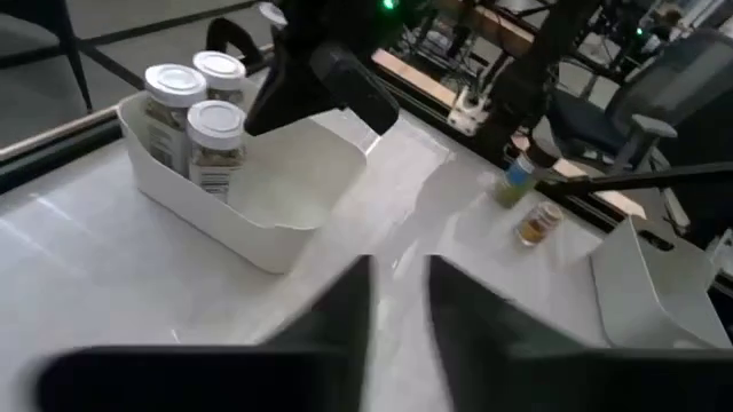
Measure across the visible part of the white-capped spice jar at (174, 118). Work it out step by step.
True size ≈ 8.6 cm
Edge pixels: (173, 169), (176, 64)
Apparent size = √((176 - 173)² + (169 - 64)²) = 105 px
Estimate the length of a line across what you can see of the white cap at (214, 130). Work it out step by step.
True size ≈ 3.8 cm
Edge pixels: (212, 148), (218, 101)
Apparent size = √((218 - 212)² + (148 - 101)²) = 47 px
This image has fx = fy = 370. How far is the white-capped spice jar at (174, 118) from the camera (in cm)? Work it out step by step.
Depth = focal length · true size / apparent size = 370 · 8.6 / 105 = 30.3 cm
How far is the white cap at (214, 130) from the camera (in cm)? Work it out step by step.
Depth = focal length · true size / apparent size = 370 · 3.8 / 47 = 29.9 cm
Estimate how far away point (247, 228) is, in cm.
30.1
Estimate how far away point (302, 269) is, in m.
0.354
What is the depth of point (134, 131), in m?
0.302
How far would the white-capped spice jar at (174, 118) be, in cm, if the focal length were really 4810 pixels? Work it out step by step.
Depth = focal length · true size / apparent size = 4810 · 8.6 / 105 = 394.0 cm
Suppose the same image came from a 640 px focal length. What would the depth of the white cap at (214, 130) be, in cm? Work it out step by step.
Depth = focal length · true size / apparent size = 640 · 3.8 / 47 = 51.7 cm
